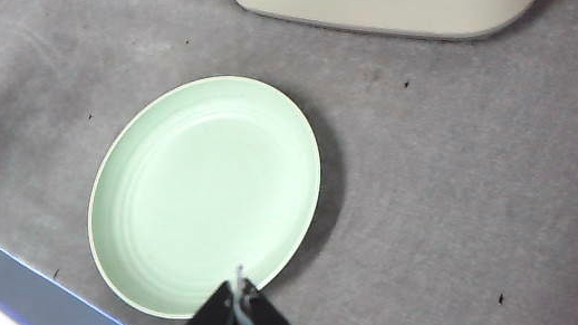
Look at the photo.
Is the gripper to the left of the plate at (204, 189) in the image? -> No.
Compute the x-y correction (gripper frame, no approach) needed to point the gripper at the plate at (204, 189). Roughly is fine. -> It's 3 centimeters left and 7 centimeters down in the gripper's frame.
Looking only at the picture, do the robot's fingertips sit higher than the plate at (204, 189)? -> No.
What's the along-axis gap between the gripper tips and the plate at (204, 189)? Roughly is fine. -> The plate at (204, 189) is 27 centimeters ahead.
